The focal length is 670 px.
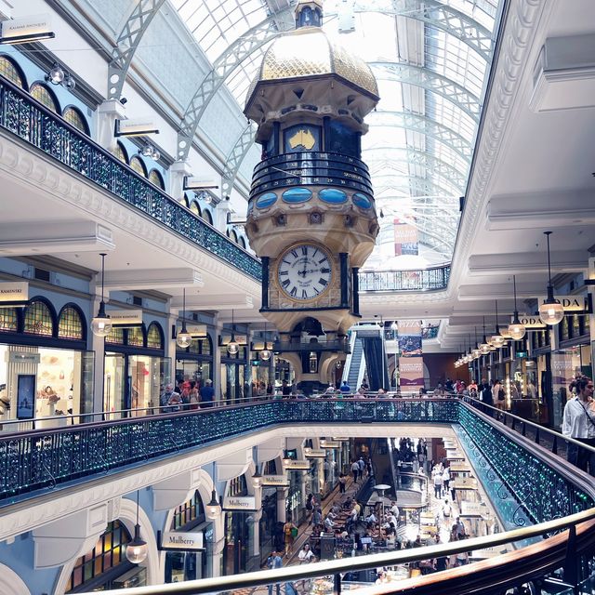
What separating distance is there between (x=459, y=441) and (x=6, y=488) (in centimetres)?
1291

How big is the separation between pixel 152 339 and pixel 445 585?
1747 cm

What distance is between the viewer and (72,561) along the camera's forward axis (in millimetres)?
10609

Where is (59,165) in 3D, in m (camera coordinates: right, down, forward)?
(-3.04, -1.68, 8.57)

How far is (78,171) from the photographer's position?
9117 millimetres

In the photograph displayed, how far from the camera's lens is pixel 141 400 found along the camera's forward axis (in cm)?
1866

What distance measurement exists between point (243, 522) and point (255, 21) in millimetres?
16621

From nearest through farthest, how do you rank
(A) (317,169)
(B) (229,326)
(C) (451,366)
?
1. (A) (317,169)
2. (B) (229,326)
3. (C) (451,366)

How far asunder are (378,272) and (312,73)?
14.8m

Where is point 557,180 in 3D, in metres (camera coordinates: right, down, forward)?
(3.70, -1.66, 9.54)

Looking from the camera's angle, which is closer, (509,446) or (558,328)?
(509,446)

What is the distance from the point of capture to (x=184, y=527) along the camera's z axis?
18.4m

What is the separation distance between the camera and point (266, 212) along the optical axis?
479 inches

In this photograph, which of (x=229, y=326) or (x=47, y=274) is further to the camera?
(x=229, y=326)

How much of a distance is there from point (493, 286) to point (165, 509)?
36.1ft

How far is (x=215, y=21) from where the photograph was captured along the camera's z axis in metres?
20.1

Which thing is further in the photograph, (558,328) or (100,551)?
(558,328)

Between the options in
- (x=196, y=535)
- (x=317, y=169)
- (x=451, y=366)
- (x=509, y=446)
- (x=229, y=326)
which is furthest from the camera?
(x=451, y=366)

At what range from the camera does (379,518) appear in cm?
2641

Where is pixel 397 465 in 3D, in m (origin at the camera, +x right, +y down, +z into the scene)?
(6.36, 10.67, 42.59)

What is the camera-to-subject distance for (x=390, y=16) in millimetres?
23281

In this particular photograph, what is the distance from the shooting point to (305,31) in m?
12.4

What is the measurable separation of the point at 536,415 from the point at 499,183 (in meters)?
9.96
